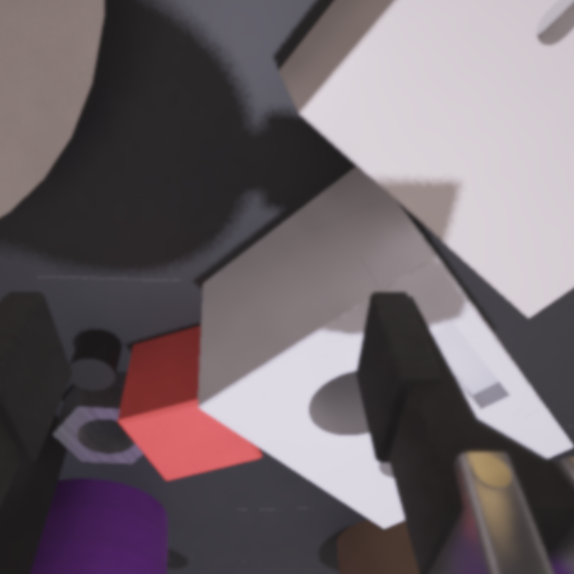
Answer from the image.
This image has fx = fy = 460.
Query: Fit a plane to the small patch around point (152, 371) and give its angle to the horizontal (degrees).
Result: 90
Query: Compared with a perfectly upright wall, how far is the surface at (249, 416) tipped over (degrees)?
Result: 90
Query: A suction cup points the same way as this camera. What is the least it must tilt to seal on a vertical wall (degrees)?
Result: 53
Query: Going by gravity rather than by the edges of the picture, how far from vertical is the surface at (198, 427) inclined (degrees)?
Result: 90
